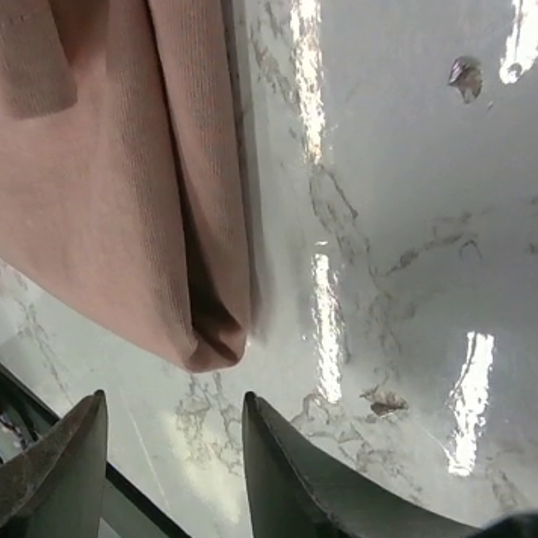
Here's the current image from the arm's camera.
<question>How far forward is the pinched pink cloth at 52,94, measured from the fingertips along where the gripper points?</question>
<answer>3.3 cm</answer>
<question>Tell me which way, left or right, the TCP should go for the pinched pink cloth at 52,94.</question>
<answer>Left</answer>
